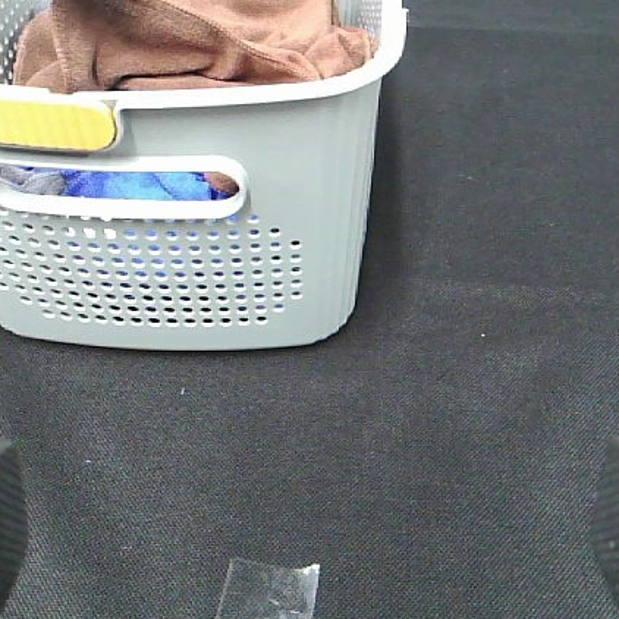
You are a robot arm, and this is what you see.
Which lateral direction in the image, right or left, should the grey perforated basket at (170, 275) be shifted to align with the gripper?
Right.
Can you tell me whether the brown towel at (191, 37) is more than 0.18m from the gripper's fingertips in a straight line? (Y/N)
Y.
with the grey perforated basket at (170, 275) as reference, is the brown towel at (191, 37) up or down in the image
Up.
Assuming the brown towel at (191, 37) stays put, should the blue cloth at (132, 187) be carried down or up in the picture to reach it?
Up.
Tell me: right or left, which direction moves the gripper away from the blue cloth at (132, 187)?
Right.
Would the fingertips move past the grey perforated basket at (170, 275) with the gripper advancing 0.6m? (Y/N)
Y.
